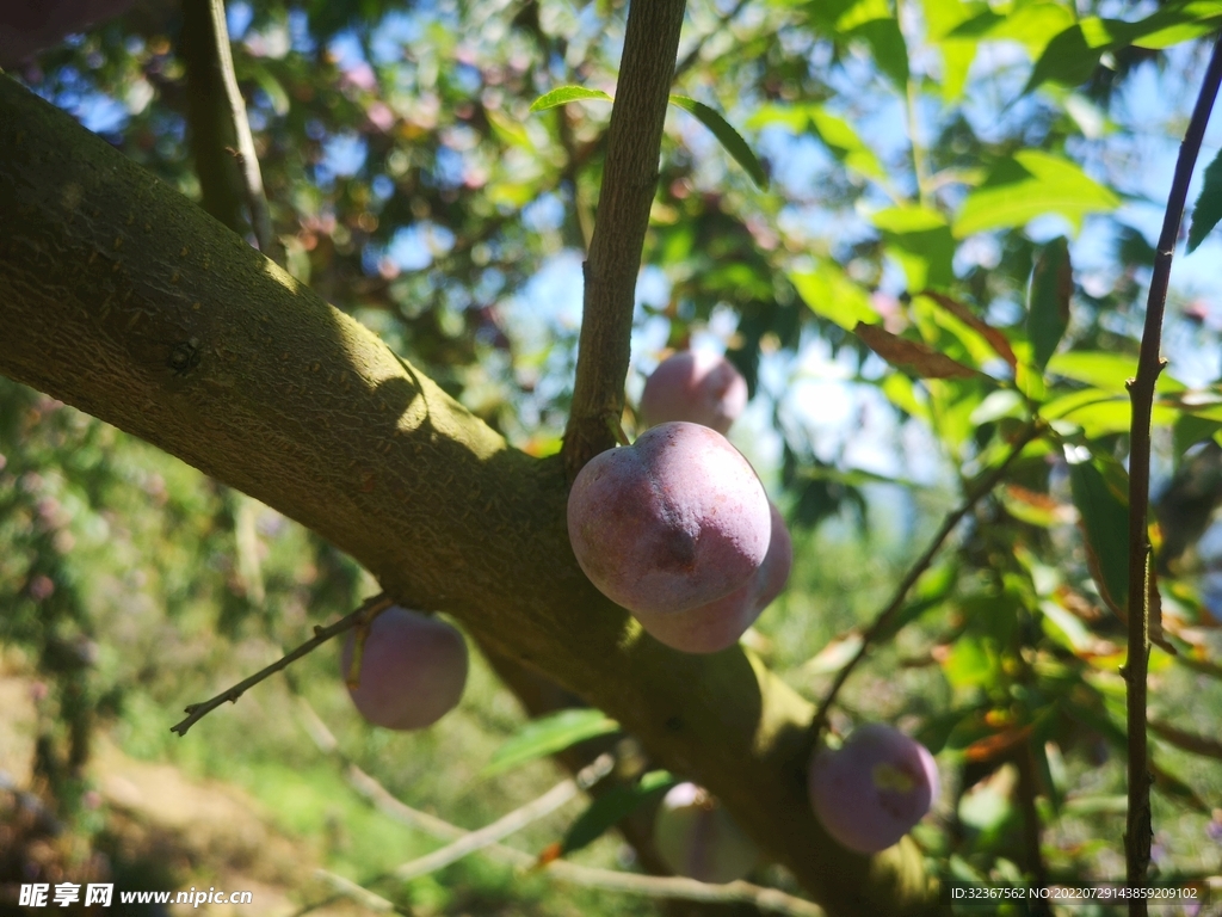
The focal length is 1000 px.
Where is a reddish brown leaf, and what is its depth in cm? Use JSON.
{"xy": [912, 355], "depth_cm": 30.9}
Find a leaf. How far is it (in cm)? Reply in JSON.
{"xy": [1103, 525], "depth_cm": 29.9}
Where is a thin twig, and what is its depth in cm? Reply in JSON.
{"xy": [923, 567], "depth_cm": 31.9}
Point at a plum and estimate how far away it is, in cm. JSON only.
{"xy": [668, 519], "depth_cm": 25.0}
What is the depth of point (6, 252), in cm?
21.8
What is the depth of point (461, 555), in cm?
27.9
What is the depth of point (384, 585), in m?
0.288
